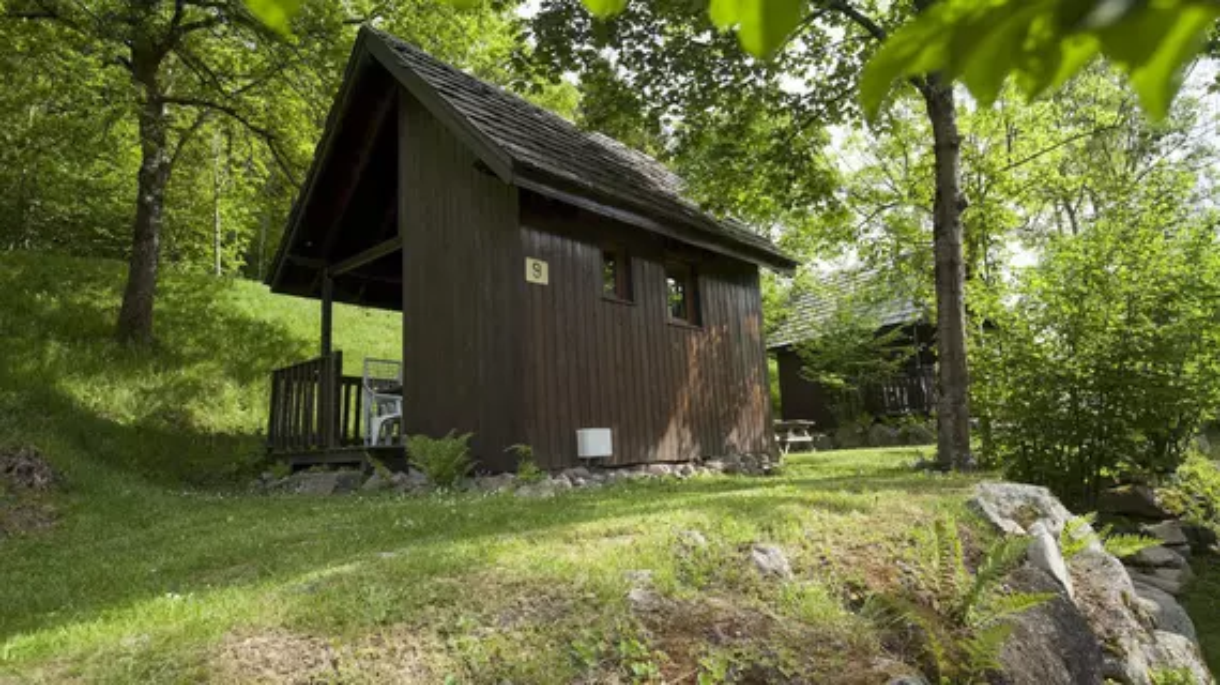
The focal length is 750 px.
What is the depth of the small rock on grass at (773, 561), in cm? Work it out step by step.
Edges: (750, 560), (789, 560)
Physical span: about 21.4 cm
Span in the image = 789 - 750 = 39 px
Depth = focal length * physical span / span in the image = 750 * 21.4 / 39 = 411.5 cm
